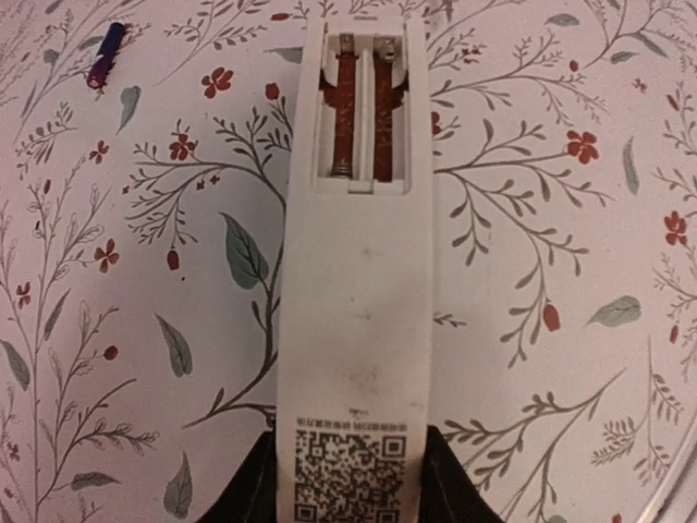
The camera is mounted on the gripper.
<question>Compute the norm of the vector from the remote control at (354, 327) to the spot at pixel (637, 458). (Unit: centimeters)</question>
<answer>Close to 15 centimeters.</answer>
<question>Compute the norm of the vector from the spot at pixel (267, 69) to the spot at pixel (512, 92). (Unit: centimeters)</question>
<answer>Close to 11 centimeters.</answer>
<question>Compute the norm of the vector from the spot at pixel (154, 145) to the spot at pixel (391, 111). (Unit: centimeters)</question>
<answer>Close to 11 centimeters.</answer>
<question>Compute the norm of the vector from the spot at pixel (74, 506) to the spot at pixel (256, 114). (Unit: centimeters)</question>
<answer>Close to 21 centimeters.</answer>
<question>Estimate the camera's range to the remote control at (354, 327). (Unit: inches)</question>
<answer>Close to 3 inches.</answer>
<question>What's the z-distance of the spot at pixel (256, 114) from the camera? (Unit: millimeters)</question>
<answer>147 millimeters or so.</answer>
